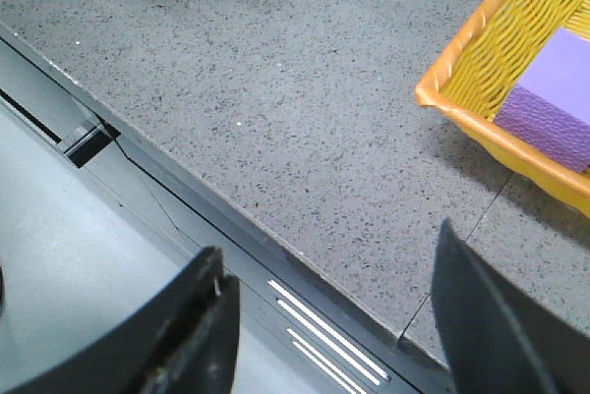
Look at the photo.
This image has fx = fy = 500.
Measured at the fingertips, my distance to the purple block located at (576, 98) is 23 cm.
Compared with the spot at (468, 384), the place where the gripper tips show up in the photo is higher.
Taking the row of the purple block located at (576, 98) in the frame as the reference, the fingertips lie below it.
